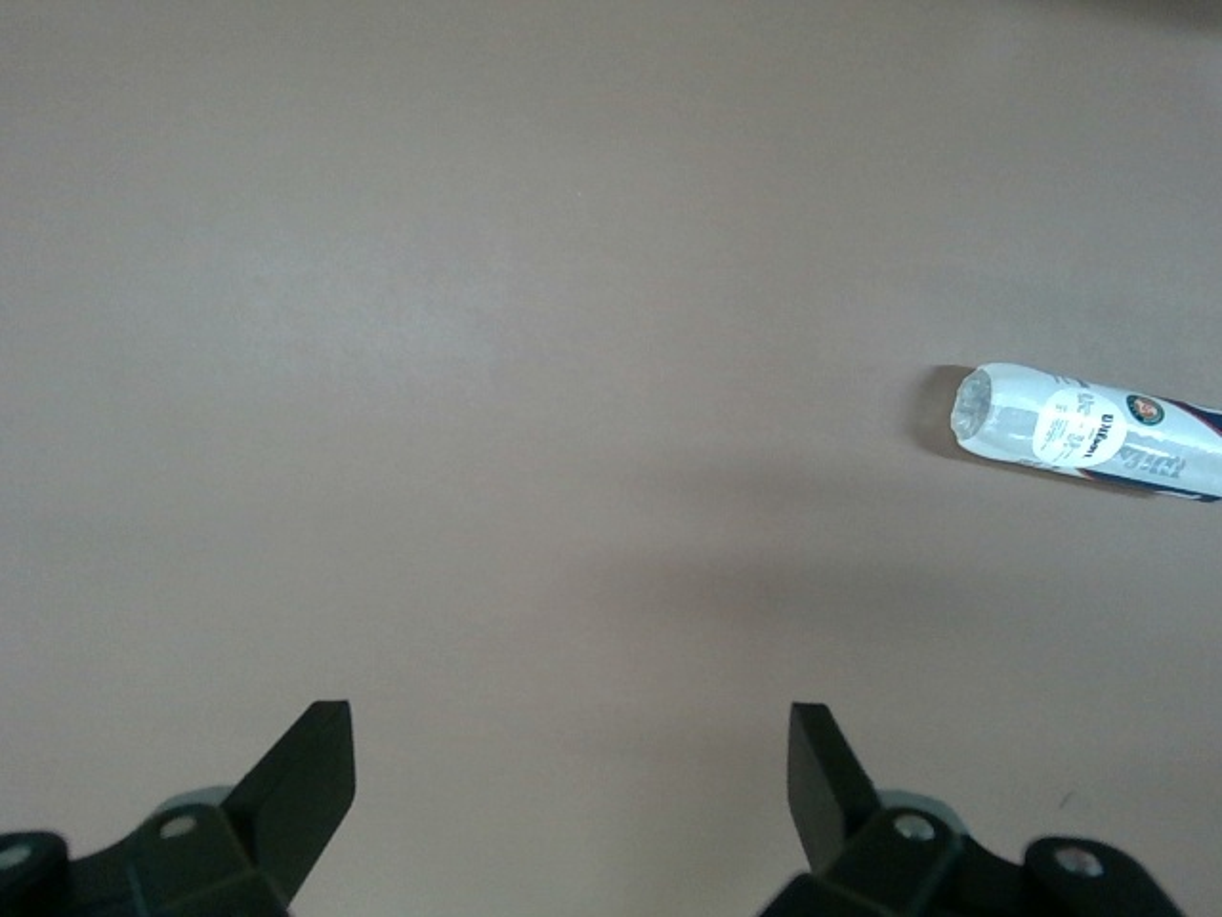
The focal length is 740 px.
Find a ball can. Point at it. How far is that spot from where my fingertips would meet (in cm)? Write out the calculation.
Where the fingertips would meet: at (570, 746), depth ~ 16.4 cm
Ball can: at (1089, 430), depth ~ 54.9 cm
Forward = object depth - fingertip depth = 54.9 - 16.4 = 38.5 cm
Right of the fingertips ~ 36.3 cm
Down from the fingertips ~ -8.9 cm
Straight-line distance = sqrt(forward**2 + right**2 + down**2) = sqrt(38.5**2 + 36.3**2 + (-8.9)**2) = 53.7 cm
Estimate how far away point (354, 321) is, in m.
0.604
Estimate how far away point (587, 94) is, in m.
0.590
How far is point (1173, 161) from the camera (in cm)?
60.7
